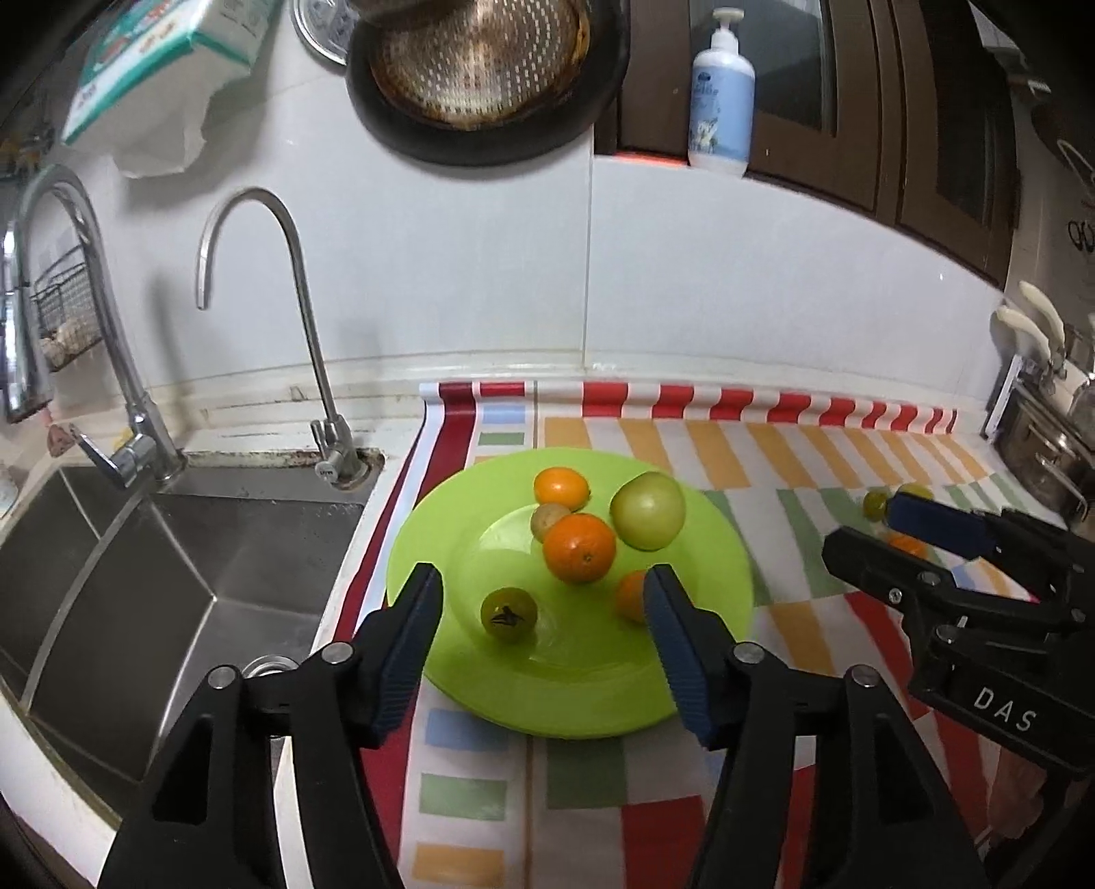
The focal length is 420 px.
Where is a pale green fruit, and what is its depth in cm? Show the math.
Position in the image: (648, 507)
Endpoints: (633, 479), (666, 545)
Apparent size = sqrt((666 - 633)**2 + (545 - 479)**2) = 74 px
Physical size ~ 4.7 cm
Distance = focal length * physical size / apparent size = 420 * 4.7 / 74 = 26.7 cm
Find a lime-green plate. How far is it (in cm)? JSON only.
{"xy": [587, 677], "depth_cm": 19.4}
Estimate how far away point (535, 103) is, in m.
0.222
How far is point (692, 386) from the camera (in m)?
0.385
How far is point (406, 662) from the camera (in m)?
0.080
